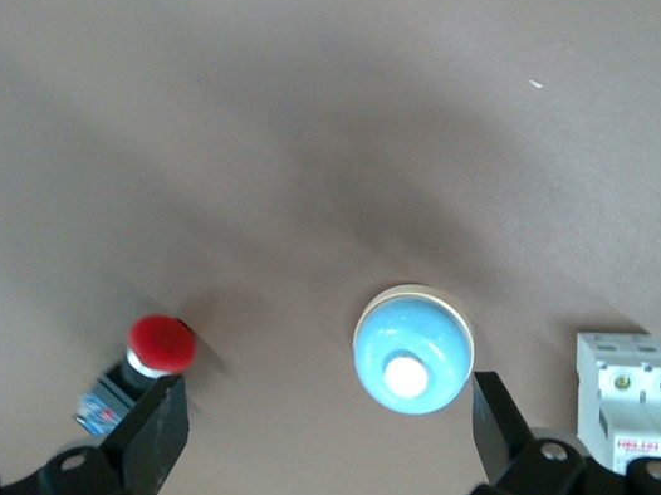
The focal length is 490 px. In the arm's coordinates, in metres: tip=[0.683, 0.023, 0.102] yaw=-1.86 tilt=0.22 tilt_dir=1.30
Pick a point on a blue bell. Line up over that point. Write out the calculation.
Blue bell: pixel (414, 349)
Where the gripper would land: (376, 300)
Error right in the picture ≈ 0.022 m
Error up in the picture ≈ -0.014 m
Picture right, in the arm's axes = (cos(yaw), sin(yaw)) = (cos(-1.86), sin(-1.86)) = (-0.285, -0.958)
Picture up, in the arm's axes = (-sin(yaw), cos(yaw)) = (0.958, -0.285)
Move = error right × picture right + error up × picture up = 0.022 × (-0.285, -0.958) + (-0.014) × (0.958, -0.285) = (-0.020, -0.017) m
Target = tip + move = (0.683, 0.023) + (-0.020, -0.017) = (0.663, 0.006) m
Distance to move = √((-0.020)² + (-0.017)²) = 0.026 m
Lined up before moving (within 0.02 m)? 0.026 ≥ 0.02, so no
